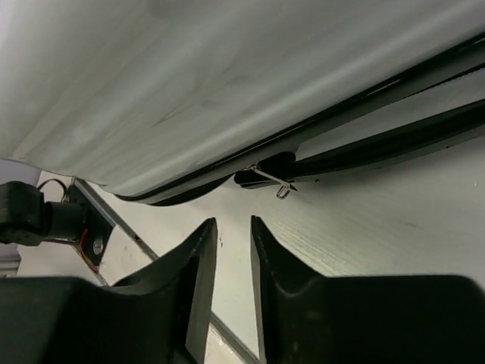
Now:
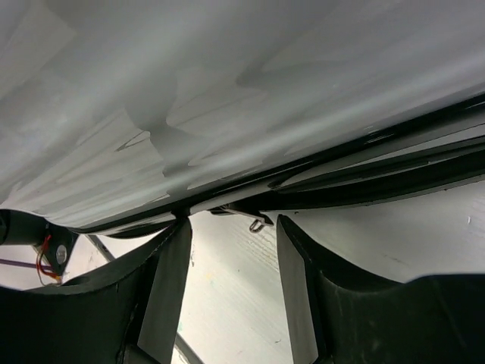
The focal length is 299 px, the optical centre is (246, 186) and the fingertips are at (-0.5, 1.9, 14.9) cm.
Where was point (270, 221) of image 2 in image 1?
[293, 187]
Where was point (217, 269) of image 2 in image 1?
[243, 247]
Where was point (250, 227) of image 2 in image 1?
[277, 193]
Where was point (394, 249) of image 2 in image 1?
[409, 215]
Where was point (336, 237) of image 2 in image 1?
[354, 203]
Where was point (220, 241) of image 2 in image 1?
[246, 218]
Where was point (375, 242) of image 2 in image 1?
[391, 208]
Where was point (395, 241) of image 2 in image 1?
[410, 207]
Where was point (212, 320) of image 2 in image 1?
[242, 295]
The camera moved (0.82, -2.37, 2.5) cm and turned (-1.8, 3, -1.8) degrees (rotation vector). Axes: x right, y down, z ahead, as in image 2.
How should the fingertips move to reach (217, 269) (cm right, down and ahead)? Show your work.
In image 1: (243, 247)
Lens distortion: small
Corrected for the turn = (243, 247) rotated by (1.8, -3, 1.8) degrees = (226, 237)
Shift in y = 237 − 269 = -32 px
Pixels from centre = 237 − 186 = 51 px
Depth = (focal length × move down − pixels from centre × move ahead) / shift = (299 × (-2.37) − 51 × 2.5) / (-32) = (-708.63 − 127.5) / (-32) = -836.13 / (-32) = 26.1 cm
Right of the camera = (x − centre x) × depth / focal length = (217 − 246) × 26.1 / 299 = -2.5 cm
Down from the camera = (y − centre y) × depth / focal length = (269 − 186) × 26.1 / 299 = 7.2 cm
Offset = (right, down, depth) − fingertips = (-2.5, 7.2, 26.1) − (-0.5, 1.9, 14.9) = (-2.0, 5.3, 11.2) cm
Between the fingers? no
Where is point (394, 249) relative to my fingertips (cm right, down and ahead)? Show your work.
In image 1: (409, 215)
Lens distortion: small
Corrected for the turn = (409, 215) rotated by (1.8, -3, 1.8) degrees = (388, 210)
Shift in y = 210 − 249 = -39 px
Pixels from centre = 210 − 186 = 24 px
Depth = (focal length × move down − pixels from centre × move ahead) / shift = (299 × (-2.37) − 24 × 2.5) / (-39) = (-708.63 − 60) / (-39) = -768.63 / (-39) = 19.7 cm
Right of the camera = (x − centre x) × depth / focal length = (394 − 246) × 19.7 / 299 = 9.8 cm
Down from the camera = (y − centre y) × depth / focal length = (249 − 186) × 19.7 / 299 = 4.2 cm
Offset = (right, down, depth) − fingertips = (9.8, 4.2, 19.7) − (-0.5, 1.9, 14.9) = (10.3, 2.3, 4.8) cm
Between the fingers? no
